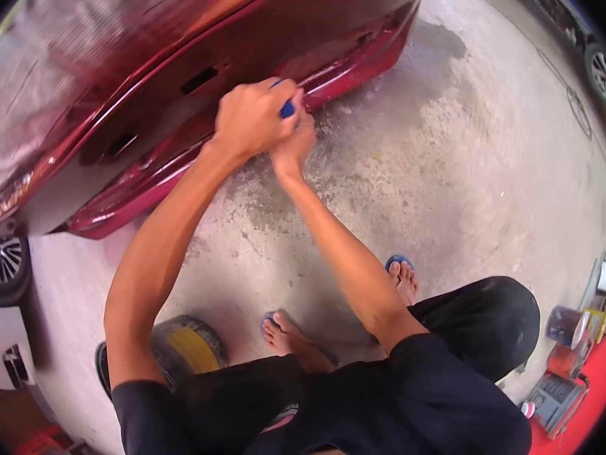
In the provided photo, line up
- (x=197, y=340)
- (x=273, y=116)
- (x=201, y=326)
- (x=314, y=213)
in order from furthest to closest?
(x=201, y=326), (x=197, y=340), (x=314, y=213), (x=273, y=116)

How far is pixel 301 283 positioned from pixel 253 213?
0.240m

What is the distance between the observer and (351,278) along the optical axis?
33.1 centimetres

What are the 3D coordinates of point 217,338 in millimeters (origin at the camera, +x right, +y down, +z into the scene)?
(-260, 342, 627)

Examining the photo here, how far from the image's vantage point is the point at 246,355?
2.132ft

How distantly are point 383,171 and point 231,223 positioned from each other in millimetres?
464

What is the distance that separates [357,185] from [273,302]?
409 mm

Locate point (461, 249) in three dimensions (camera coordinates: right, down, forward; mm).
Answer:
(505, 67, 615)

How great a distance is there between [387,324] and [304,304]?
1.264ft

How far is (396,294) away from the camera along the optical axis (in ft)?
1.011

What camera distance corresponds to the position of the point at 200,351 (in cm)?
50.3

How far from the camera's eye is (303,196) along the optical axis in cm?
35.2

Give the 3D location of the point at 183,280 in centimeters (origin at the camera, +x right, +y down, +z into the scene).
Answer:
(-38.3, 17.0, 66.7)

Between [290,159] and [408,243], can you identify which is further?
[408,243]

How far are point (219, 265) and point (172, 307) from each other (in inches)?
9.88

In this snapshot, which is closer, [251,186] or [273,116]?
[273,116]

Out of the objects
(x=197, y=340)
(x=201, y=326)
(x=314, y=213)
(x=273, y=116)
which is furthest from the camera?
(x=201, y=326)

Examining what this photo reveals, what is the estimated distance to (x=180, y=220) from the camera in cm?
24.0

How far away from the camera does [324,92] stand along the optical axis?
1.433 ft

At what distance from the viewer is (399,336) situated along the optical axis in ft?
0.811

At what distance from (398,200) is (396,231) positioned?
3.49 inches

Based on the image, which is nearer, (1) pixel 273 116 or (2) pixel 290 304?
(1) pixel 273 116

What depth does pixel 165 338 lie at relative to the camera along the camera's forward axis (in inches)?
18.09
